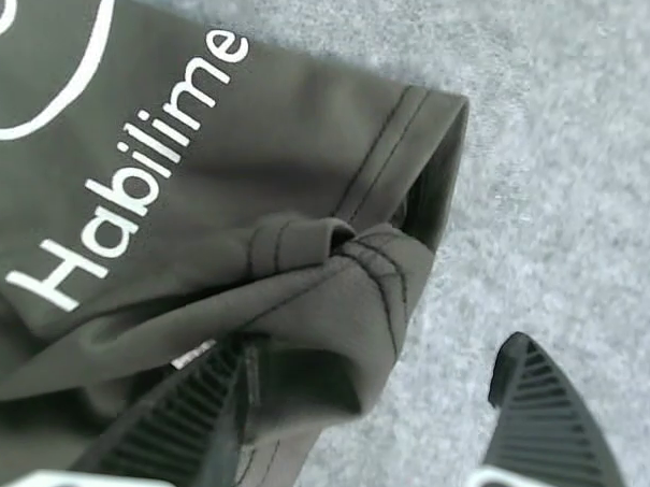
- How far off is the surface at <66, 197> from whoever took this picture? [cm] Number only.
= 14.8
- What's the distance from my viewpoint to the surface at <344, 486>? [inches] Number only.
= 6.4
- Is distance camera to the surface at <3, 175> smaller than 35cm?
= Yes
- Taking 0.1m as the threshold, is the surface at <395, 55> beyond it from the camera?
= Yes
